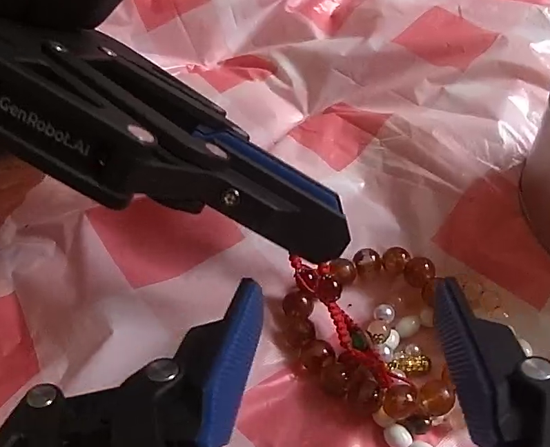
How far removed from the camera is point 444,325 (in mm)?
104

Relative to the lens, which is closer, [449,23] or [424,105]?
[424,105]

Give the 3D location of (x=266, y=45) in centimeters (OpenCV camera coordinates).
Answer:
(-0.9, -13.4, 30.3)

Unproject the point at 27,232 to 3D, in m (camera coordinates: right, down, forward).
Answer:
(-0.132, 0.008, 0.198)

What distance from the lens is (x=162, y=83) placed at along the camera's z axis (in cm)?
15.7

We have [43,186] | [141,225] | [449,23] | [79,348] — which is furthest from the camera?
[449,23]

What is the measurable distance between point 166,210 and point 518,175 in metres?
0.164

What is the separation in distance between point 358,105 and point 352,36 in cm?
6.8

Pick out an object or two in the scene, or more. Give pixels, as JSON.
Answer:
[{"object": "amber bead bracelet", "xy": [319, 354]}, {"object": "red cord", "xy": [346, 330]}]

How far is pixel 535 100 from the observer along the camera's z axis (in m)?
0.199

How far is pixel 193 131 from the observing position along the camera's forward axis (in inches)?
5.76

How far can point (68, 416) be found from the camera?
74 millimetres

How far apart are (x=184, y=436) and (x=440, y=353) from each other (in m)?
0.100

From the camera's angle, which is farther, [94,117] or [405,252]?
[405,252]

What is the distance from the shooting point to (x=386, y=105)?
0.229 meters

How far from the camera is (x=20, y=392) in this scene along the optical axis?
0.139 metres

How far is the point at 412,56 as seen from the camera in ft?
0.777

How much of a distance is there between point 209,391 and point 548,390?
6.5 centimetres
